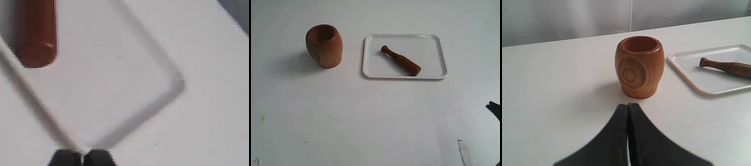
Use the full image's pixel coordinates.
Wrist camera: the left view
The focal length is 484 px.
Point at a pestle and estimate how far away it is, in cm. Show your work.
Position in the image: (35, 14)
Edges: (16, 2), (55, 0)
Size in pixels = √((55 - 16)² + (2 - 0)²) = 39 px
Actual size ≈ 3.1 cm
Distance from the camera = focal length · actual size / size in pixels = 484 · 3.1 / 39 = 38.5 cm
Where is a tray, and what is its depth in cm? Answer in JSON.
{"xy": [135, 94], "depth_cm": 43.3}
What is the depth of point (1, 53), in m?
0.359
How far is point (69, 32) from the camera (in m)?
0.430
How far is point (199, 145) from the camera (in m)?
0.446
